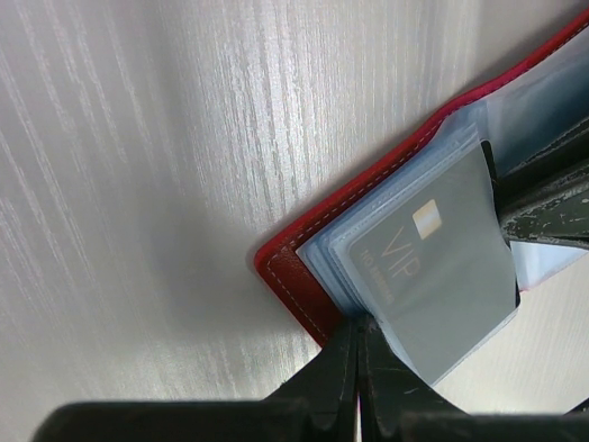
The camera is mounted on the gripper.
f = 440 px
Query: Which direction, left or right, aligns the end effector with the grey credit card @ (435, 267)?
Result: right
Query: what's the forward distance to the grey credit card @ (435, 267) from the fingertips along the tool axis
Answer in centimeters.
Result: roughly 1.2 cm
